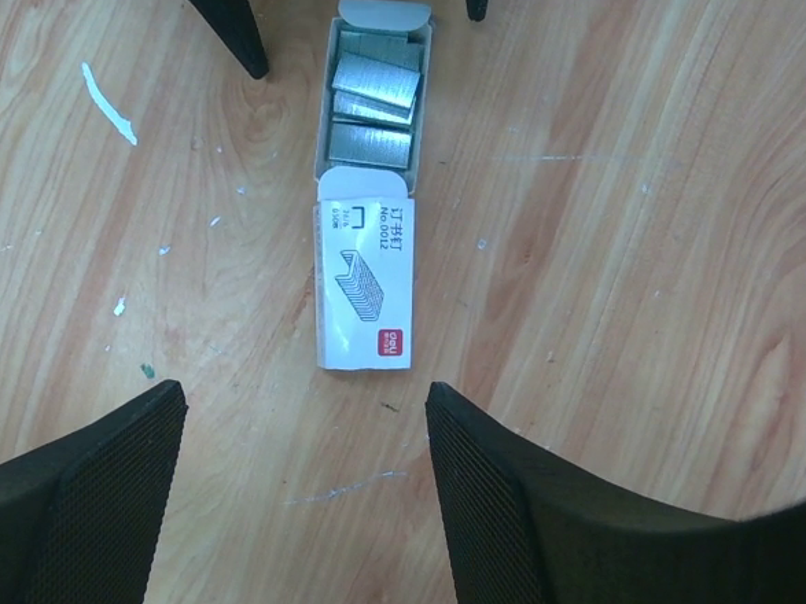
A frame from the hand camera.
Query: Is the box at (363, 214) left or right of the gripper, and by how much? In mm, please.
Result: Measured left/right from the fingertips, the box at (363, 214) sits 17 mm right.
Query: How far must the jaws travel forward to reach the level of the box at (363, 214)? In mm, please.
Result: The box at (363, 214) lies ahead of the gripper tips, along the gripper axis, by 63 mm.
